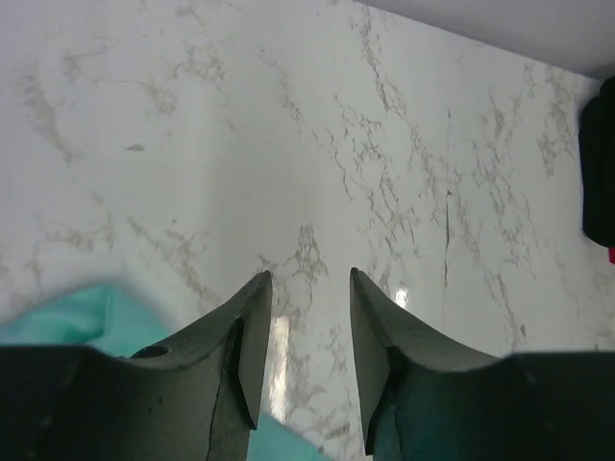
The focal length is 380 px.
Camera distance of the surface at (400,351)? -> 3 inches
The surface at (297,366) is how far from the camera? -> 13 inches
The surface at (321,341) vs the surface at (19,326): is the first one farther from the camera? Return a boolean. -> True
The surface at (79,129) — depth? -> 11 inches
